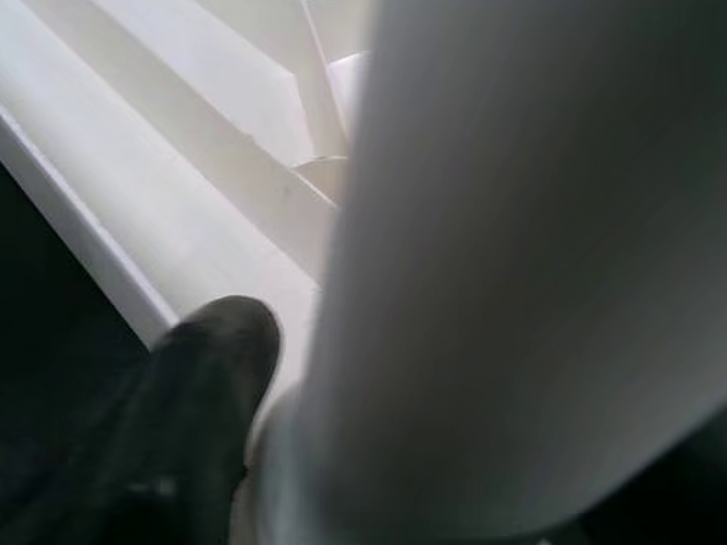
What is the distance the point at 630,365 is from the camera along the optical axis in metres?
0.062

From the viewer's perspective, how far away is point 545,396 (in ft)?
0.207

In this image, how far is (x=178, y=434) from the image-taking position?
6.1 centimetres

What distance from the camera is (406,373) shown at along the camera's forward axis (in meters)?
0.068

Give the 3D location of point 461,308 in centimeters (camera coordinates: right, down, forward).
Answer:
(1.0, 0.4, 6.0)

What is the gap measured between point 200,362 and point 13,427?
0.335 ft

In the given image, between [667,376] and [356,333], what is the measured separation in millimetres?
35

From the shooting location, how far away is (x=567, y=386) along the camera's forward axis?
6.2 centimetres

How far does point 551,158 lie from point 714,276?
0.069 ft

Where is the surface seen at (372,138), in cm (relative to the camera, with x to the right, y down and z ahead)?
(0.1, -1.7, 7.4)

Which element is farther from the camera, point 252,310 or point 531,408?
point 252,310

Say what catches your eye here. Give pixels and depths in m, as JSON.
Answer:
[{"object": "leg", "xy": [562, 201], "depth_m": 0.054}]

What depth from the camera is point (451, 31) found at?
0.072m

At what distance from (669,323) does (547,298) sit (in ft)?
0.046

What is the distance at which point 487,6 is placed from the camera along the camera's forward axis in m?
0.062

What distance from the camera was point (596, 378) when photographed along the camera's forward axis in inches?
2.43
